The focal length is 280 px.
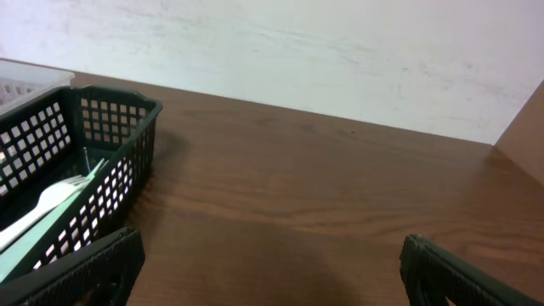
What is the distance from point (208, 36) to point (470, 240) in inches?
21.66

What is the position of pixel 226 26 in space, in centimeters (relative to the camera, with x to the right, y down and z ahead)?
(-8.4, -24.4, 53.6)

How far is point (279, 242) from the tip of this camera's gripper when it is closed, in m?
0.218

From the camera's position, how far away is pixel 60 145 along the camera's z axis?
0.346 metres

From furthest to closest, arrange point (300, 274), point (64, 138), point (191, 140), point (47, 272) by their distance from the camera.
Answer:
point (191, 140) → point (64, 138) → point (300, 274) → point (47, 272)

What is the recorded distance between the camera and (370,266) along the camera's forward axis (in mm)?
297

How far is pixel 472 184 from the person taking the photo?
479 millimetres

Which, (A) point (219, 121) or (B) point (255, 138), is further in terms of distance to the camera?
(A) point (219, 121)

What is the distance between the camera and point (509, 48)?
53.7cm

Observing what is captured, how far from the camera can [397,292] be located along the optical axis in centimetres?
27.4

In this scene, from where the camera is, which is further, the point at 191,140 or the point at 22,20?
the point at 22,20

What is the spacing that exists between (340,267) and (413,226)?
13.8 centimetres

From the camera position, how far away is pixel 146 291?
235 millimetres

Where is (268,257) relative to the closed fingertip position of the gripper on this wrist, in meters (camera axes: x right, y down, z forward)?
(-0.001, 0.074, 0.190)

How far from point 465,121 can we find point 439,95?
0.096 m

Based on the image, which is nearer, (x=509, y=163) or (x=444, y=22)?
(x=444, y=22)

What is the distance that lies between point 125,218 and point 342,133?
1.380 ft

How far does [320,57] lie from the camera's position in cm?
56.0

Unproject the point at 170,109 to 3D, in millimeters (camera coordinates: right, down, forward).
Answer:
(-188, -81, 522)

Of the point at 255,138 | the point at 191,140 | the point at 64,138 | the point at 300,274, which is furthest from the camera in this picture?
the point at 255,138

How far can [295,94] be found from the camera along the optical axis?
60.3cm

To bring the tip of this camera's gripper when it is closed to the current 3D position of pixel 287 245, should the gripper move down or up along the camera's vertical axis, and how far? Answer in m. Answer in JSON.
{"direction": "down", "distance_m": 0.068}

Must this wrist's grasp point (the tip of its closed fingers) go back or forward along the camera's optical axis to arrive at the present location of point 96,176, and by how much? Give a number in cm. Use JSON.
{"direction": "forward", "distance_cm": 13.1}

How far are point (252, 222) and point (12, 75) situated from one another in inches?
14.13

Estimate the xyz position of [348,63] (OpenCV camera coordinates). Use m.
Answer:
(0.163, -0.181, 0.564)

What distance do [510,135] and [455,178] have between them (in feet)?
0.844

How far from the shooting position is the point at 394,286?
280 mm
